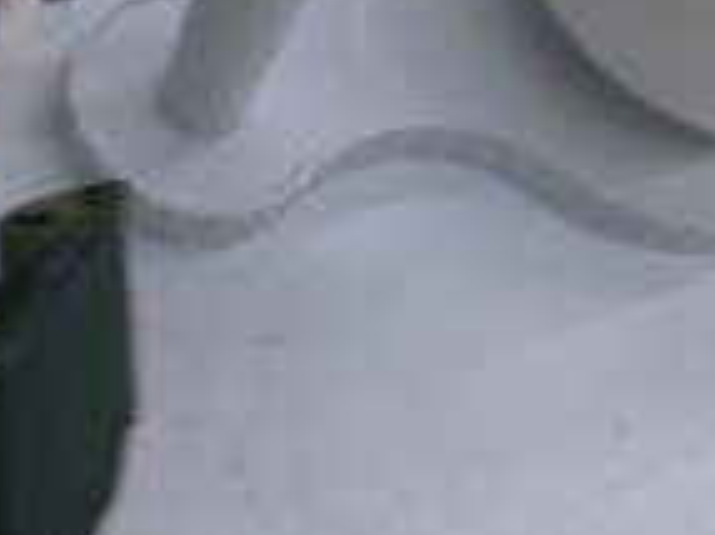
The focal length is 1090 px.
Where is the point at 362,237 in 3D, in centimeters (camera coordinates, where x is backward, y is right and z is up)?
(-25.6, 0.1, 0.7)

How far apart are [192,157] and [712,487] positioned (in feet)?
0.485

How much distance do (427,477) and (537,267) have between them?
61 mm

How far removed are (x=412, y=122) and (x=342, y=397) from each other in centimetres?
6.6

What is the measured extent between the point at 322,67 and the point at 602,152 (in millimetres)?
74

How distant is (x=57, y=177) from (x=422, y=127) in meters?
0.085

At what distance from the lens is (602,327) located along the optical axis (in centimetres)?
27.1

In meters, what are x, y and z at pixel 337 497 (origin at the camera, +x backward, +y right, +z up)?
(-0.235, -0.004, -0.049)

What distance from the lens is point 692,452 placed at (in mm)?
268

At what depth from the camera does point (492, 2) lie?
27.3cm

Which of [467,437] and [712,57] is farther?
[467,437]

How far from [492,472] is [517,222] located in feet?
0.206

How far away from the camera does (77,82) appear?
228 millimetres

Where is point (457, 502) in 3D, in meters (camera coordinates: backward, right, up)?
(-0.244, 0.022, -0.052)

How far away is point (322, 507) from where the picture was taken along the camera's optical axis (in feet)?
0.764

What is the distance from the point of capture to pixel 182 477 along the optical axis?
22.5 cm

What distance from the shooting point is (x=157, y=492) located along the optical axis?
22.2 cm

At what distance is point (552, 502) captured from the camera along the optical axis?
0.251m

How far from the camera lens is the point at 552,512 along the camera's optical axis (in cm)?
25.0
